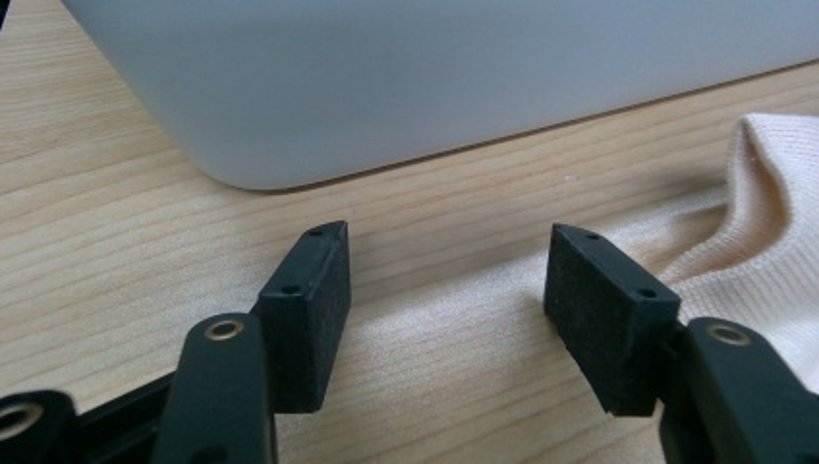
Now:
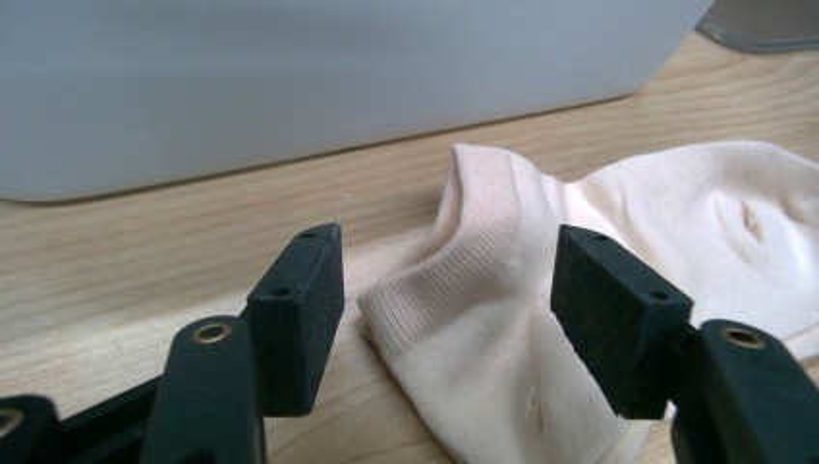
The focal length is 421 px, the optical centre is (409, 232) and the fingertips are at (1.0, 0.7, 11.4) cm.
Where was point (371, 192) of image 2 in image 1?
[597, 174]
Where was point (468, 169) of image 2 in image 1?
[777, 146]
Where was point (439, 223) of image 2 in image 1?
[738, 216]
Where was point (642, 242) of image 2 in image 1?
out of view
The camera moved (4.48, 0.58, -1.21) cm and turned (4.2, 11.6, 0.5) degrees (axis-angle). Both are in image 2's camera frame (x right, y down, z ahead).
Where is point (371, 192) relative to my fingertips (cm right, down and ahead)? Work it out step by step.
Same point in image 1: (597, 174)
Lens distortion: small
With the camera's turn undone = (597, 174) rotated by (-4.2, -11.6, -0.5) degrees = (501, 207)
Parallax in x = 501 − 371 = 130 px
Pixels from centre = 501 − 409 = 92 px
Depth = (focal length × move right − pixels from centre × move ahead) / parallax = (421 × 4.48 − 92 × (-1.21)) / 130 = (1886.08 − (-111.32)) / 130 = 1997.4 / 130 = 15.4 cm
Right of the camera = (x − centre x) × depth / focal length = (371 − 409) × 15.4 / 421 = -1.4 cm
Down from the camera = (y − centre y) × depth / focal length = (192 − 232) × 15.4 / 421 = -1.5 cm
From the fingertips = (right, down, depth) − fingertips = (-1.4, -1.5, 15.4) − (1.0, 0.7, 11.4) = (-2.4, -2.2, 4.0) cm
Would the fingertips close on that exact spot? no
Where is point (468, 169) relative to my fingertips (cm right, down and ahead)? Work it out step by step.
Same point in image 1: (777, 146)
Lens distortion: small
With the camera's turn undone = (777, 146) rotated by (-4.2, -11.6, -0.5) degrees = (644, 185)
Parallax in x = 644 − 468 = 176 px
Pixels from centre = 644 − 409 = 235 px
Depth = (focal length × move right − pixels from centre × move ahead) / parallax = (421 × 4.48 − 235 × (-1.21)) / 176 = (1886.08 − (-284.35)) / 176 = 2170.43 / 176 = 12.3 cm
Right of the camera = (x − centre x) × depth / focal length = (468 − 409) × 12.3 / 421 = 1.7 cm
Down from the camera = (y − centre y) × depth / focal length = (169 − 232) × 12.3 / 421 = -1.8 cm
From the fingertips = (right, down, depth) − fingertips = (1.7, -1.8, 12.3) − (1.0, 0.7, 11.4) = (0.7, -2.5, 0.9) cm
Would the fingertips close on that exact spot? no
